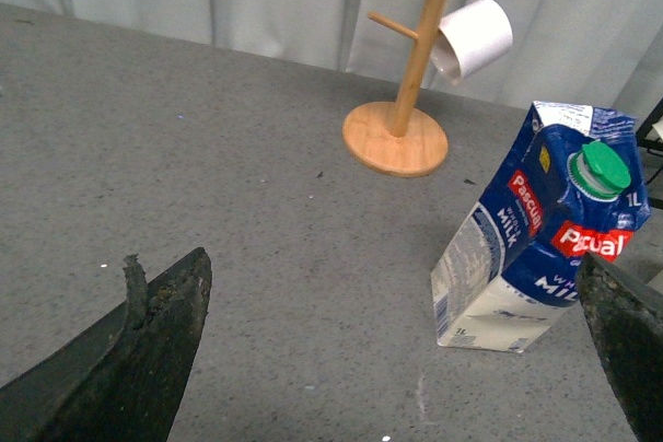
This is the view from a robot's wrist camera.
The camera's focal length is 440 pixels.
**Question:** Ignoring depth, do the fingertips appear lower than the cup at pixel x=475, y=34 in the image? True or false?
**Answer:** True.

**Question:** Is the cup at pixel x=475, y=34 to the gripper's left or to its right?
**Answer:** Right, as far as I can tell.

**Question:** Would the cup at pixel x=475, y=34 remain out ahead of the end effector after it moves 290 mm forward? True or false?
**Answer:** true

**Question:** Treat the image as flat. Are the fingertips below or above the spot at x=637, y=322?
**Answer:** In the image, the fingertips are above the spot at x=637, y=322.

